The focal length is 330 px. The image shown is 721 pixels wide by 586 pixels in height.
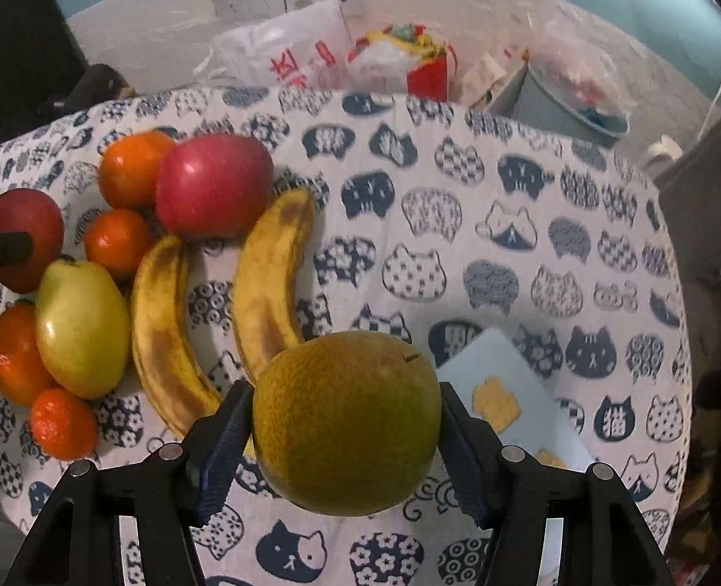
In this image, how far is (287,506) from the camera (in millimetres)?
149

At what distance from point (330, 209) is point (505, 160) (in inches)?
5.44

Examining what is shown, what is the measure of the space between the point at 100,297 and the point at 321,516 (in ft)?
0.546

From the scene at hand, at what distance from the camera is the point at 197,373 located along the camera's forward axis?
0.156 m

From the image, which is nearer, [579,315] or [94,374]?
[94,374]

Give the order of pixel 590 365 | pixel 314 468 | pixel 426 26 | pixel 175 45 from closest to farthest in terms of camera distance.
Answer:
pixel 314 468 < pixel 590 365 < pixel 426 26 < pixel 175 45

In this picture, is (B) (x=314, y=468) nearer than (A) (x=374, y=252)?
Yes

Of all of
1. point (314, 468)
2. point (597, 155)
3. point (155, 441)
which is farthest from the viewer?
point (597, 155)

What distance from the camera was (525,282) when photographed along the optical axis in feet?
0.677

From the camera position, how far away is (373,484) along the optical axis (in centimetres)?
8.4

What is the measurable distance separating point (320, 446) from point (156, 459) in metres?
0.045

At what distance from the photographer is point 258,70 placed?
0.513 meters

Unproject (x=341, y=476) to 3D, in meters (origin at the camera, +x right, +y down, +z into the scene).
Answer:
(-0.005, 0.051, 0.083)

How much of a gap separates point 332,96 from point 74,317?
0.768 ft

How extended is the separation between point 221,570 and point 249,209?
206 mm

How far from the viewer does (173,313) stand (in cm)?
16.3

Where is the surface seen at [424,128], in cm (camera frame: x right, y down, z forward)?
(4.9, -12.2, 22.3)

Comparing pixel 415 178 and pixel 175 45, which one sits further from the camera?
pixel 175 45

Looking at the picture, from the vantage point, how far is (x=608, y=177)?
0.219 m

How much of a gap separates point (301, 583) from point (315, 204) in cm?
22.3

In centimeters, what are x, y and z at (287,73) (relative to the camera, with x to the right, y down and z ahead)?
(-13.6, -43.1, 53.4)

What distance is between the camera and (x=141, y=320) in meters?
0.152

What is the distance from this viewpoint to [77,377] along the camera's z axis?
12.3 centimetres
